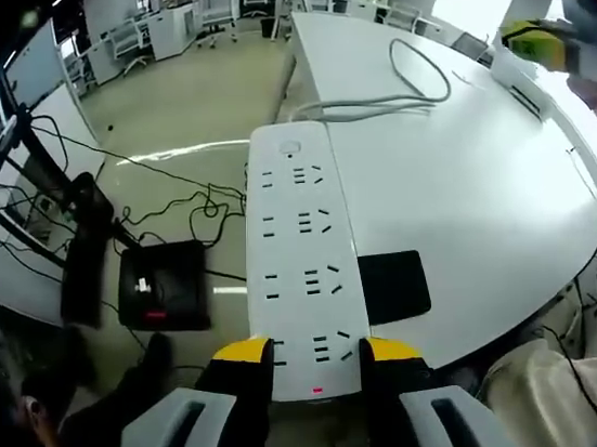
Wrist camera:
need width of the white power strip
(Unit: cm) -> The estimated width of the white power strip is 7.2 cm.
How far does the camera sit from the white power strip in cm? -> The camera is separated from the white power strip by 14.5 cm.
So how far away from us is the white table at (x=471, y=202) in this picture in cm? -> The camera sees the white table at a depth of 20.6 cm.
